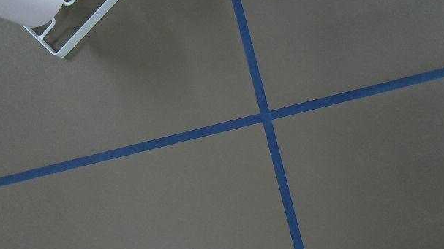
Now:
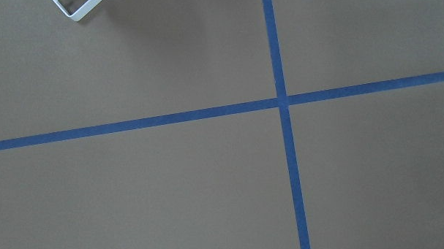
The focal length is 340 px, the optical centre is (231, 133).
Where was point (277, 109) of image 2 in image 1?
[261, 124]
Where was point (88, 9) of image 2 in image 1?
[73, 45]
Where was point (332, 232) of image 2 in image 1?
[325, 239]
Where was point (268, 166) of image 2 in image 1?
[258, 180]
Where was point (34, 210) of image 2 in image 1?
[35, 243]
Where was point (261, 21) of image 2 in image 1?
[238, 42]
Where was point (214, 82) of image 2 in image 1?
[199, 103]
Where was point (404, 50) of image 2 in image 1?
[377, 56]
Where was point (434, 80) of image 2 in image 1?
[409, 83]
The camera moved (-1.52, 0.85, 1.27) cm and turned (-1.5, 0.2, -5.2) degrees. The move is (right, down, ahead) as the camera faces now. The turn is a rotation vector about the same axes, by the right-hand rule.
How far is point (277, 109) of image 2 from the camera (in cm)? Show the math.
In image 1: (261, 124)
Lens distortion: small
With the camera's turn undone = (261, 124) rotated by (1.5, -0.2, 5.2) degrees = (261, 118)
Shift in x = 261 - 277 = -16 px
Pixels from centre = 261 - 231 = 30 px
Depth = (focal length · move right - pixels from centre · move ahead) / shift = (340 · (-1.52) - 30 · 1.27) / (-16) = (-516.8 - 38.1) / (-16) = -554.9 / (-16) = 34.7 cm
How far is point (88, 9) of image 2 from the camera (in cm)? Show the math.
In image 1: (73, 45)
Lens distortion: small
With the camera's turn undone = (73, 45) rotated by (1.5, -0.2, 5.2) degrees = (79, 21)
Shift in y = 21 - 9 = 12 px
Pixels from centre = 21 - 133 = -112 px
Depth = (focal length · move down - pixels from centre · move ahead) / shift = (340 · 0.85 - (-112) · 1.27) / 12 = (289 - (-142.24)) / 12 = 431.24 / 12 = 35.9 cm
